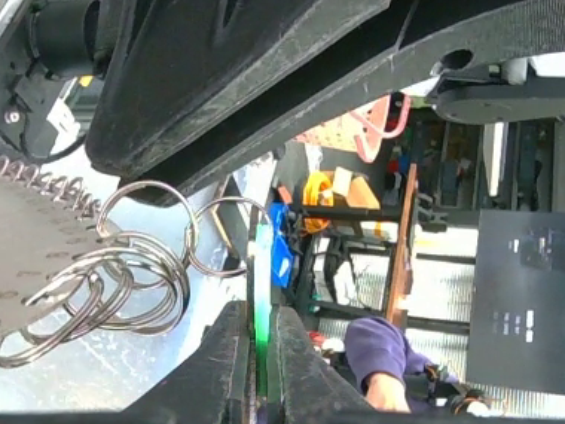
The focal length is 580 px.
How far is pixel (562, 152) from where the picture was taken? Roughly 437.1 centimeters.
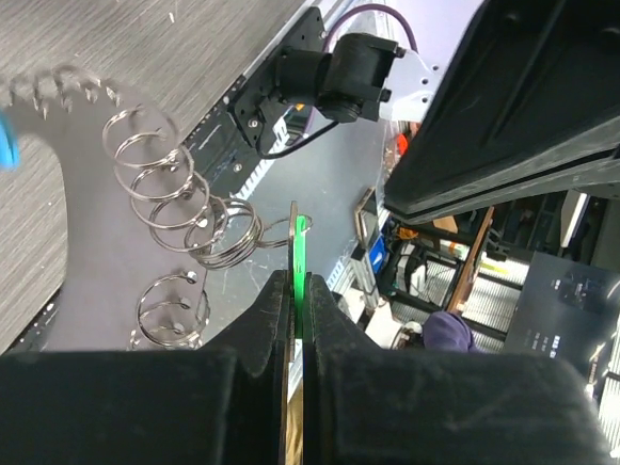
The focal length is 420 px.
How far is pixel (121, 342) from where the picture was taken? Roughly 42.6 centimeters.
